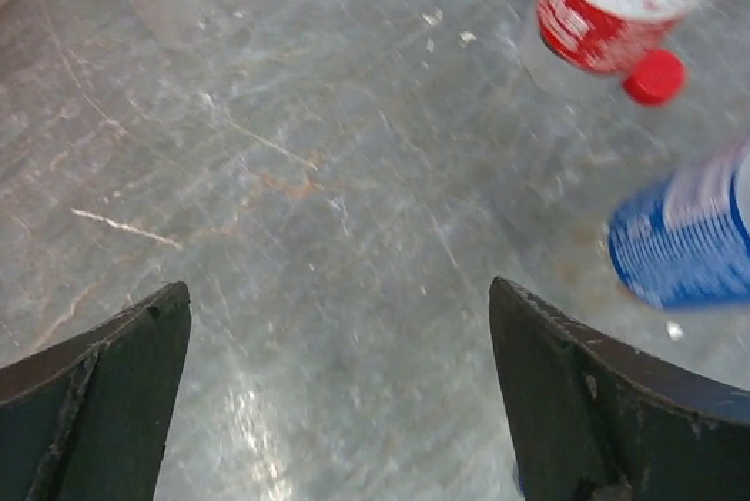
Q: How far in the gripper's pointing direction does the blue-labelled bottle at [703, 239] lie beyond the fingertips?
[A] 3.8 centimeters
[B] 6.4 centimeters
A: A
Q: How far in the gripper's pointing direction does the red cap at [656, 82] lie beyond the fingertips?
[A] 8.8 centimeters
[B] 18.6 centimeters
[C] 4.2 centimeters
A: B
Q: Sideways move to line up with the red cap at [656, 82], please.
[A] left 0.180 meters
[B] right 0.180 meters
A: B
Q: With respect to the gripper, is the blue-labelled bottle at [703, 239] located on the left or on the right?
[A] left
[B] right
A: B
